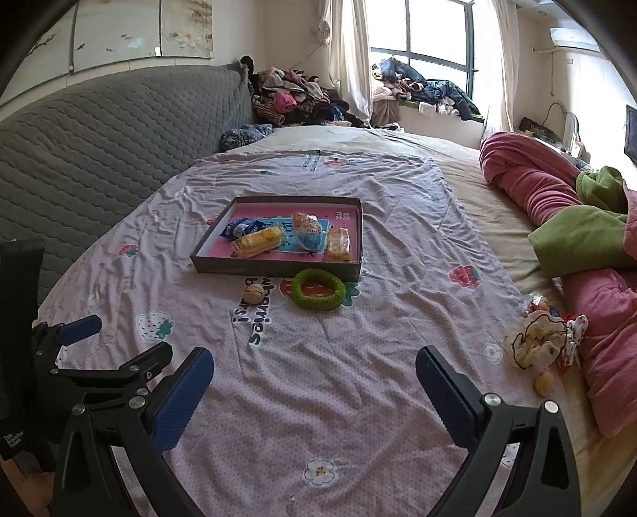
Nearer to camera: the spot at <403, 228>, or the spot at <352, 110>?

spot at <403, 228>

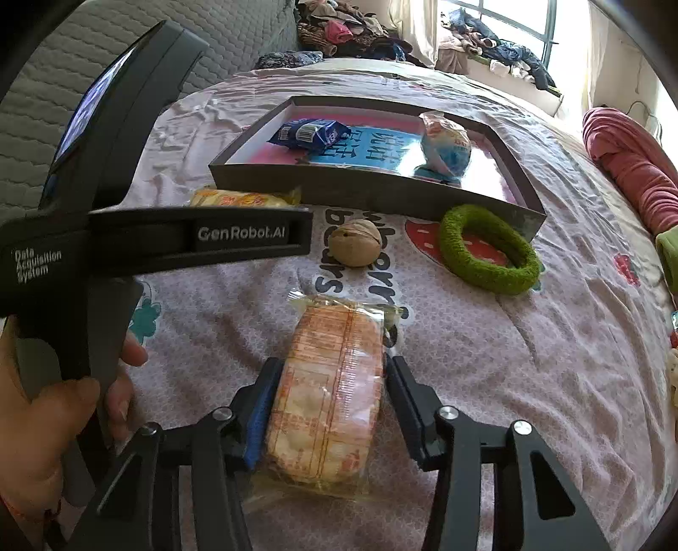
Nearer to camera: the spot at <505, 152>, or the spot at <368, 331>?

spot at <368, 331>

